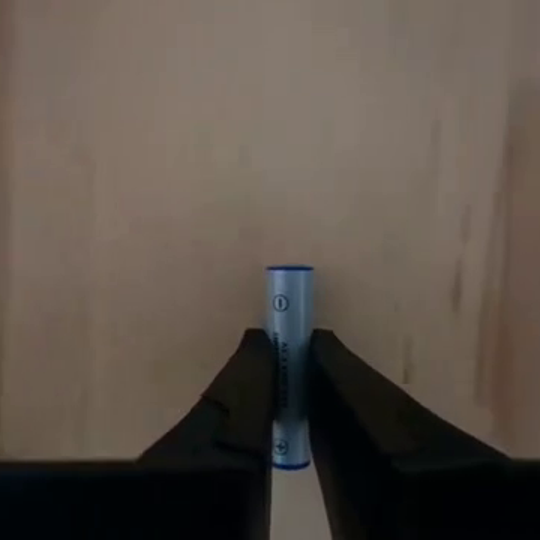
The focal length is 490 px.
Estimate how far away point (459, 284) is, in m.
0.089
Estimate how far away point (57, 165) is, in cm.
8.5
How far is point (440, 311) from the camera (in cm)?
8.9
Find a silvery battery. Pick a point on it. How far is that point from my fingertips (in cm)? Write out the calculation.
Where the fingertips would meet: at (286, 359), depth ≈ 11.0 cm
Silvery battery: at (287, 324), depth ≈ 8.7 cm
Ahead = object depth − fingertip depth = 8.7 − 11.0 = -2.3 cm
Right of the fingertips ≈ -0.2 cm
Down from the fingertips ≈ -1.0 cm
Total distance = √(ahead² + right² + down²) = √((-2.3)² + (-0.2)² + (-1.0)²) = 2.5 cm
